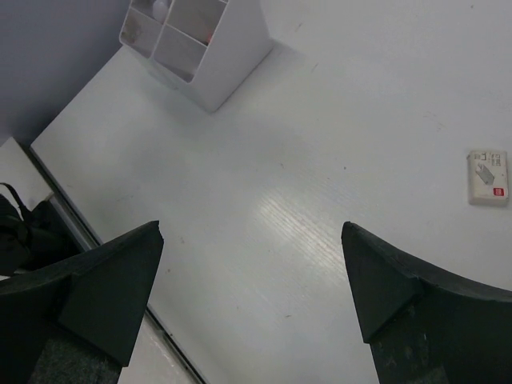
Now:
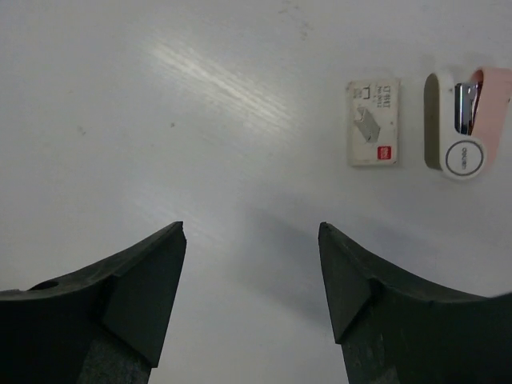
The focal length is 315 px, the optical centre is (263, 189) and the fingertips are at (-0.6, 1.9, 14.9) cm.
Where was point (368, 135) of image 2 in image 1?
[485, 180]
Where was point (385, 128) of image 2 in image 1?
[498, 177]
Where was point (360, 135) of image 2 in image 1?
[480, 180]
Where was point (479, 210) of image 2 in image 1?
out of view
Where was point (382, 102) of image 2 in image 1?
[495, 163]
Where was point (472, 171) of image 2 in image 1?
out of view
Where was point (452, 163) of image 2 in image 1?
out of view
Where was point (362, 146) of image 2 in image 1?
[481, 186]
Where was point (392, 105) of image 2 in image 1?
[502, 165]
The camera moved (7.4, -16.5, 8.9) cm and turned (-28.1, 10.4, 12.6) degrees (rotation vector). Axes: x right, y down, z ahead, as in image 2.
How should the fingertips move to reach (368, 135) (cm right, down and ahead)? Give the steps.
In image 1: (485, 180)
Lens distortion: small
With the camera's turn undone = (485, 180) rotated by (28.1, -10.4, -12.6) degrees = (413, -28)
Shift in y = -28 - 135 = -163 px
Pixels from centre = -28 - 189 = -217 px
Depth = (focal length × move down - pixels from centre × move ahead) / shift = (315 × (-16.5) - (-217) × 8.9) / (-163) = (-5197.5 - (-1931.3)) / (-163) = -3266.2 / (-163) = 20.0 cm
Right of the camera = (x - centre x) × depth / focal length = (368 - 263) × 20.0 / 315 = 6.7 cm
Down from the camera = (y - centre y) × depth / focal length = (135 - 189) × 20.0 / 315 = -3.4 cm
From the fingertips = (right, down, depth) - fingertips = (6.7, -3.4, 20.0) - (-0.6, 1.9, 14.9) = (7.3, -5.3, 5.1) cm
Would the fingertips close on that exact spot? no
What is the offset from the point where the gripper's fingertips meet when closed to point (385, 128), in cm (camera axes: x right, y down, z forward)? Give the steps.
In image 1: (498, 177)
Lens distortion: small
With the camera's turn undone = (498, 177) rotated by (28.1, -10.4, -12.6) degrees = (426, -35)
Shift in y = -35 - 128 = -163 px
Pixels from centre = -35 - 189 = -224 px
Depth = (focal length × move down - pixels from centre × move ahead) / shift = (315 × (-16.5) - (-224) × 8.9) / (-163) = (-5197.5 - (-1993.6)) / (-163) = -3203.9 / (-163) = 19.7 cm
Right of the camera = (x - centre x) × depth / focal length = (385 - 263) × 19.7 / 315 = 7.6 cm
Down from the camera = (y - centre y) × depth / focal length = (128 - 189) × 19.7 / 315 = -3.8 cm
From the fingertips = (right, down, depth) - fingertips = (7.6, -3.8, 19.7) - (-0.6, 1.9, 14.9) = (8.2, -5.7, 4.8) cm
Would the fingertips close on that exact spot? no
